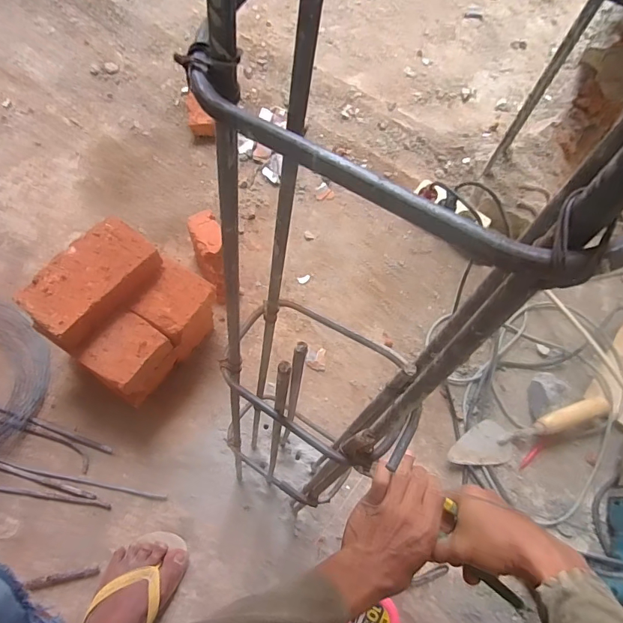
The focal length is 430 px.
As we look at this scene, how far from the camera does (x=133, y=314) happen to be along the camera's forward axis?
0.622m

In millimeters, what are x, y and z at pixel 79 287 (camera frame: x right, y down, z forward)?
(-332, -32, 582)

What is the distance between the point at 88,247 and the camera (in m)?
0.613

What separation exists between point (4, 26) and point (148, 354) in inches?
41.73

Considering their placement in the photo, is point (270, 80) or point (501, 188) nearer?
point (501, 188)

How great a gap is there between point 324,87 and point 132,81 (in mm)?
450

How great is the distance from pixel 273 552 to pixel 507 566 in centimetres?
36.3

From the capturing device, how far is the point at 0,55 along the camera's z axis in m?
1.043

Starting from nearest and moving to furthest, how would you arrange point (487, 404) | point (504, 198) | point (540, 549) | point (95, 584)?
1. point (540, 549)
2. point (95, 584)
3. point (487, 404)
4. point (504, 198)

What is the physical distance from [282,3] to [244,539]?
121.8 centimetres

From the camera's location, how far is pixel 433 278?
0.867 m

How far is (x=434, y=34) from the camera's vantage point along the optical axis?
1.138 meters

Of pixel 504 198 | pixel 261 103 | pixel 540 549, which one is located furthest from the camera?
pixel 261 103

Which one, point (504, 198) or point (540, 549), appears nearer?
point (540, 549)

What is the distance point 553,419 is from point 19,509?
88.2 cm

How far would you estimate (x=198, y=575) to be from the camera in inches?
23.42

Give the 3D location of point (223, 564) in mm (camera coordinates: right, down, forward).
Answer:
(-138, 395, 606)

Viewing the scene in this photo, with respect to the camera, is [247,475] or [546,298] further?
[546,298]

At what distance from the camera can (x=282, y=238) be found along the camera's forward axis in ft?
0.905

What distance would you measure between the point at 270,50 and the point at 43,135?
55.6 cm

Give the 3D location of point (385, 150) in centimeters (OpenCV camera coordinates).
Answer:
(14.9, -33.4, 98.5)

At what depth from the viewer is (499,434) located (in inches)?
29.03

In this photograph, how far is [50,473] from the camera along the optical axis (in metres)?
0.637
